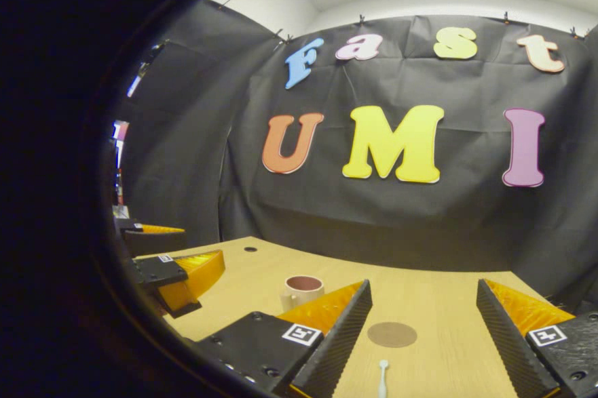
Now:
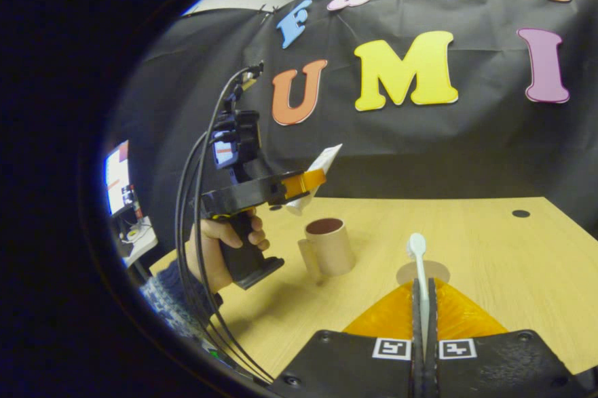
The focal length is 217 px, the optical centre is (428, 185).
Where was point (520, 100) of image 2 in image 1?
[496, 185]
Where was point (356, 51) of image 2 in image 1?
[352, 114]
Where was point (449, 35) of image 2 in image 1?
[440, 111]
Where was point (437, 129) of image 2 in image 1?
[416, 205]
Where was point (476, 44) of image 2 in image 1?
[463, 123]
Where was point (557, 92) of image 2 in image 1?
[532, 176]
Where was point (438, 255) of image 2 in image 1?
[408, 320]
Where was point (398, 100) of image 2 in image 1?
[384, 173]
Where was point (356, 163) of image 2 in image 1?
[336, 227]
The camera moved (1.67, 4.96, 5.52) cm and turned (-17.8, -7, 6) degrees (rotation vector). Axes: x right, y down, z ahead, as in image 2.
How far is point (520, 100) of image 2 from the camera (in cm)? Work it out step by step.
In image 1: (496, 185)
Lens distortion: too large to triangulate
Depth by eye ≈ 57.1 cm
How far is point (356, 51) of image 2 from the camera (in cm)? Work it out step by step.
In image 1: (352, 114)
Lens distortion: too large to triangulate
Depth by eye ≈ 64.9 cm
